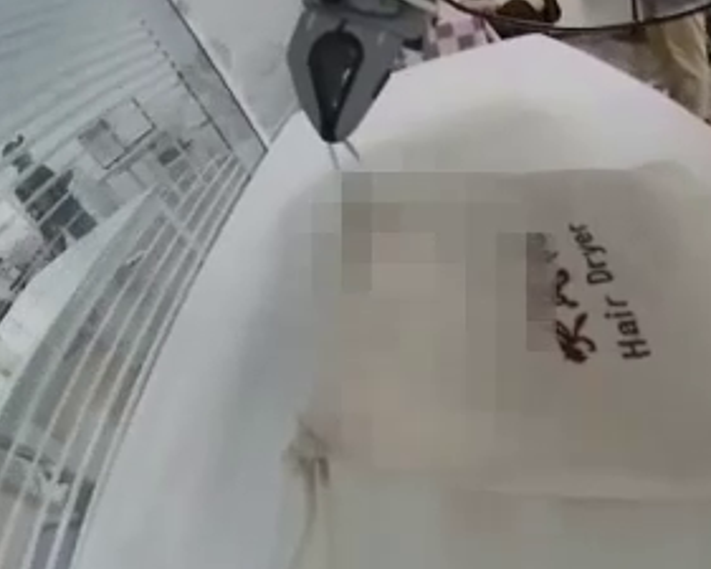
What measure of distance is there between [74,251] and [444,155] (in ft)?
1.325

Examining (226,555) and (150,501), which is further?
(150,501)

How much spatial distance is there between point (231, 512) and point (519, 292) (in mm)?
233

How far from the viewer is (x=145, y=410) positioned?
1.000 ft

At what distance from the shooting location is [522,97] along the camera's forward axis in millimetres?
516

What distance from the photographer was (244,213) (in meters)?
0.553

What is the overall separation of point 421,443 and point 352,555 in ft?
0.228

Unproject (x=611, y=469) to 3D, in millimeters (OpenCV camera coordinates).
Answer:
(121, 77, 146)

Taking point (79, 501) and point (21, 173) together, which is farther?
point (21, 173)

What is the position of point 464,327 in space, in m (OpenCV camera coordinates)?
(0.069, 0.025, 0.240)

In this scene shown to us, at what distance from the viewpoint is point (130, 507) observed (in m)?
0.225

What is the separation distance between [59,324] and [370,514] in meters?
0.317

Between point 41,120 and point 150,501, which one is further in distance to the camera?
point 41,120

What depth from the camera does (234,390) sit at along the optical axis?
0.279 meters

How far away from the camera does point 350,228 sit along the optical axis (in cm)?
38.7

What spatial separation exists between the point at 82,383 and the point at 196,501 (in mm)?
172

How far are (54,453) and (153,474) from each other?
0.303 feet

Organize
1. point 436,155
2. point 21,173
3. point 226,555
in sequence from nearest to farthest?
point 226,555
point 21,173
point 436,155

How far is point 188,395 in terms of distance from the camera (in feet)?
0.971

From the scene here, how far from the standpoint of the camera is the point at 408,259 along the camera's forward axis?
1.026 feet

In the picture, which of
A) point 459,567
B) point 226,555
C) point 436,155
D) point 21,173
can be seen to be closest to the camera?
point 459,567

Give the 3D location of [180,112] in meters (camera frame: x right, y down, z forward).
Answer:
(-0.264, -0.286, 0.583)

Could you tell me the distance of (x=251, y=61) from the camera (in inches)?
34.01
